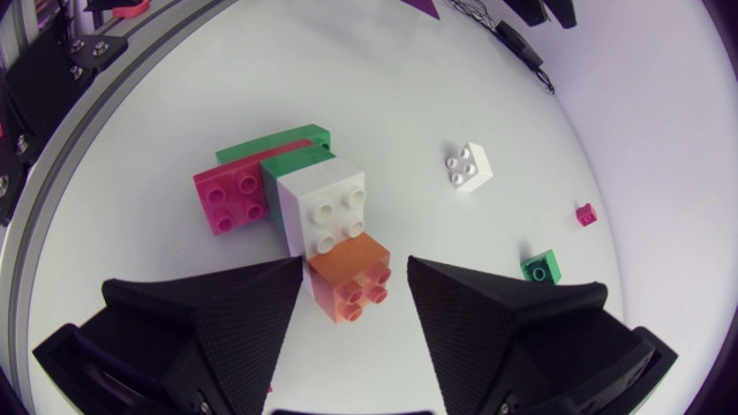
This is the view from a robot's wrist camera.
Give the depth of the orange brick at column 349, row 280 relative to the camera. 10 cm
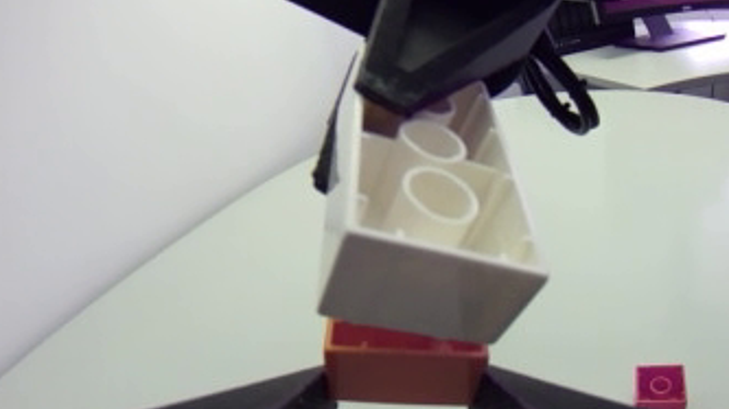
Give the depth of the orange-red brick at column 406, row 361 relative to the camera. 10 cm
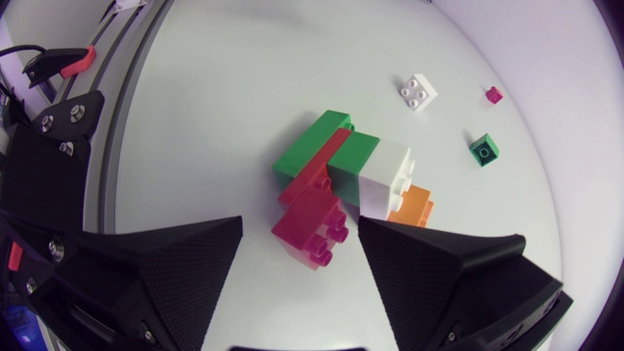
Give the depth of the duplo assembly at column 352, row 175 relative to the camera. 12 cm
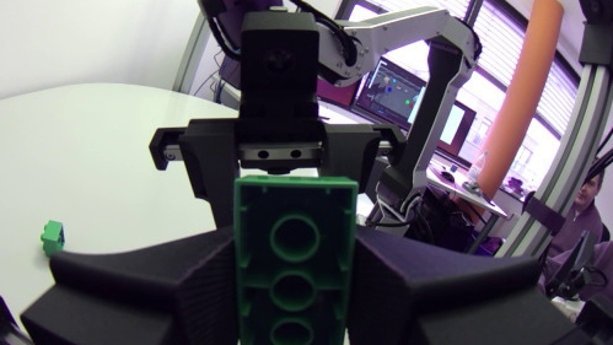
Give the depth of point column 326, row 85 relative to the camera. 151 cm
